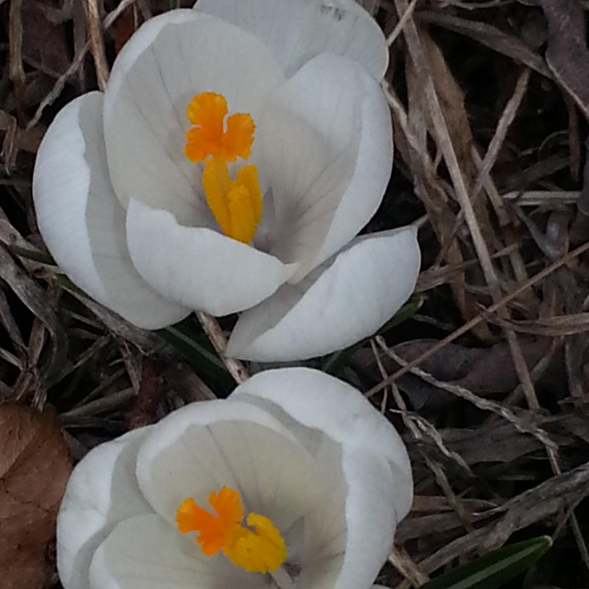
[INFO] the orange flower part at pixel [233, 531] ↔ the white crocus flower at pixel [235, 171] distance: 5 centimetres.
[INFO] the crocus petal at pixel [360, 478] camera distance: 20 centimetres.
